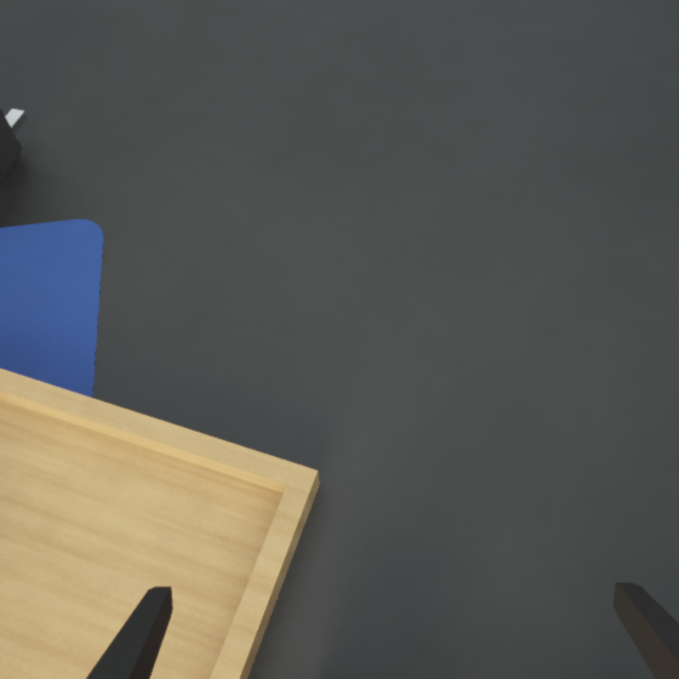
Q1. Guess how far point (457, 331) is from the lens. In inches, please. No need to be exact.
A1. 10 inches

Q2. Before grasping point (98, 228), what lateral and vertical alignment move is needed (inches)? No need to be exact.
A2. left by 4 inches, then up by 2 inches

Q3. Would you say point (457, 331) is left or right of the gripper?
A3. right

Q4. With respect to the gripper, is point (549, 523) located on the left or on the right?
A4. right

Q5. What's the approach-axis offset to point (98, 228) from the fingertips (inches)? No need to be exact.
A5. 7 inches

